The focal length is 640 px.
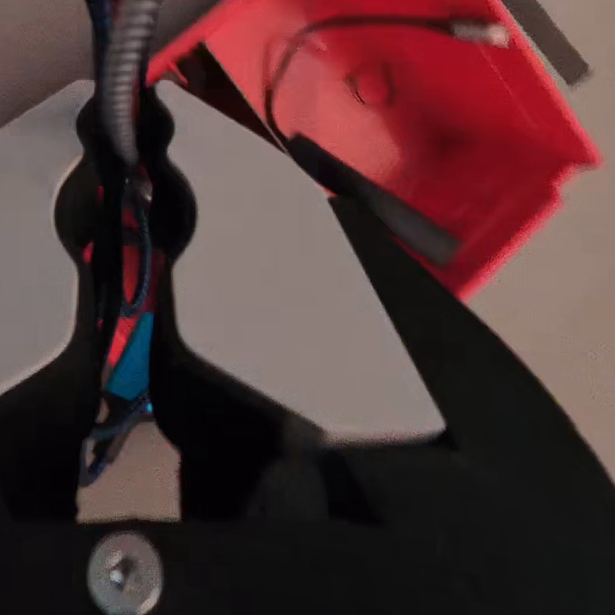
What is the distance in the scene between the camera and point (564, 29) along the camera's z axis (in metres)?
0.525

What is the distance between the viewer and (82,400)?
0.258ft

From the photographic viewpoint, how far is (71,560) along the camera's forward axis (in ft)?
0.181

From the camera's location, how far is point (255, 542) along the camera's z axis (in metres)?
0.060

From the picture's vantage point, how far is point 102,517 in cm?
45.1

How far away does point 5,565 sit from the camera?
0.054 meters

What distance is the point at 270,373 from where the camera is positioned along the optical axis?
76 mm
